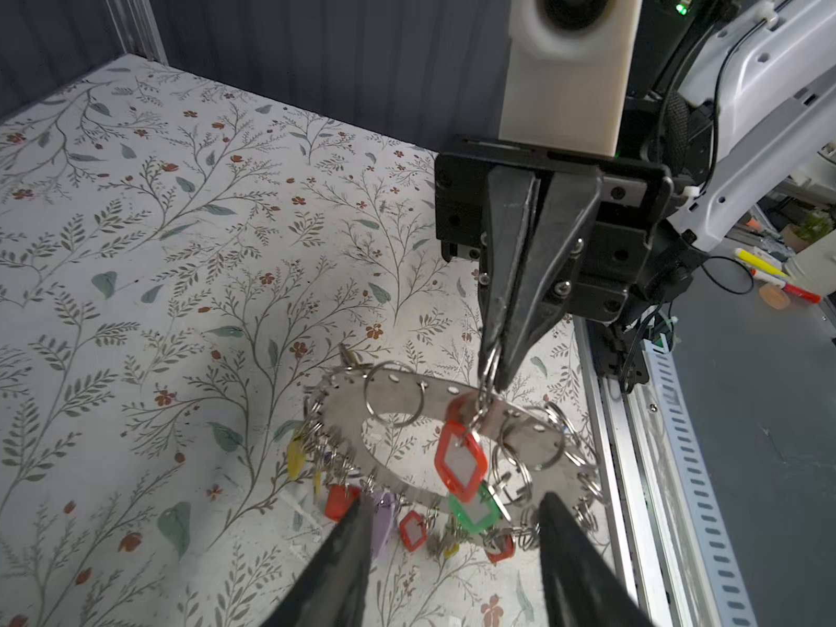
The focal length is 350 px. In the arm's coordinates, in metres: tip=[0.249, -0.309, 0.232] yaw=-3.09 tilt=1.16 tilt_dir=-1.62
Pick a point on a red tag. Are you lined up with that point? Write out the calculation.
Red tag: at (413, 532)
Spot straight below the gripper: (385, 584)
Gap right in the picture ~ 0.019 m
Gap up in the picture ~ 0.031 m
Picture right, in the arm's axes = (cos(yaw), sin(yaw)) = (cos(-3.09), sin(-3.09)) = (-0.999, -0.052)
Picture up, in the arm's axes = (-sin(yaw), cos(yaw)) = (0.052, -0.999)
Move = gap right * picture right + gap up * picture up = 0.019 * (-0.999, -0.052) + 0.031 * (0.052, -0.999) = (-0.017, -0.032) m
New position = tip + move = (0.249, -0.309) + (-0.017, -0.032) = (0.232, -0.341) m
Distance to move = sqrt((-0.017)**2 + (-0.032)**2) = 0.036 m
Lined up (within 0.02 m)? 0.036 >= 0.02, so no
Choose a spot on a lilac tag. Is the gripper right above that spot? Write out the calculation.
Lilac tag: at (382, 538)
Spot straight below the gripper: (385, 584)
Gap right in the picture ~ -0.006 m
Gap up in the picture ~ 0.024 m
Picture right, in the arm's axes = (cos(yaw), sin(yaw)) = (cos(-3.09), sin(-3.09)) = (-0.999, -0.052)
Picture up, in the arm's axes = (-sin(yaw), cos(yaw)) = (0.052, -0.999)
Move = gap right * picture right + gap up * picture up = -0.006 * (-0.999, -0.052) + 0.024 * (0.052, -0.999) = (0.007, -0.024) m
New position = tip + move = (0.249, -0.309) + (0.007, -0.024) = (0.256, -0.333) m
Distance to move = sqrt(0.007**2 + (-0.024)**2) = 0.025 m
Lined up (within 0.02 m)? 0.025 >= 0.02, so no
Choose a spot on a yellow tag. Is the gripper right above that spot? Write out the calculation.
Yellow tag: at (294, 473)
Spot straight below the gripper: (385, 584)
Gap right in the picture ~ -0.078 m
Gap up in the picture ~ 0.064 m
Picture right, in the arm's axes = (cos(yaw), sin(yaw)) = (cos(-3.09), sin(-3.09)) = (-0.999, -0.052)
Picture up, in the arm's axes = (-sin(yaw), cos(yaw)) = (0.052, -0.999)
Move = gap right * picture right + gap up * picture up = -0.078 * (-0.999, -0.052) + 0.064 * (0.052, -0.999) = (0.081, -0.060) m
New position = tip + move = (0.249, -0.309) + (0.081, -0.060) = (0.330, -0.369) m
Distance to move = sqrt(0.081**2 + (-0.060)**2) = 0.101 m
Lined up (within 0.02 m)? 0.101 >= 0.02, so no
